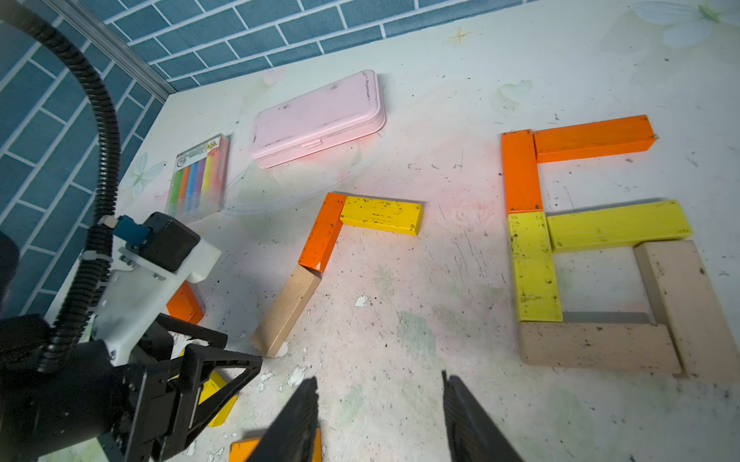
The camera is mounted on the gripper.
The z-distance from the camera to pixel (648,393) is 17.7 cm.
The image puts pixel (68,101) at a depth of 49.1 cm.
Between pixel (658,332) and pixel (275,437), the more distant from the lens is pixel (658,332).
Looking through the camera, pixel (433,330) is about 23.5 cm away.
The camera sees pixel (502,119) at a depth of 29.7 cm.
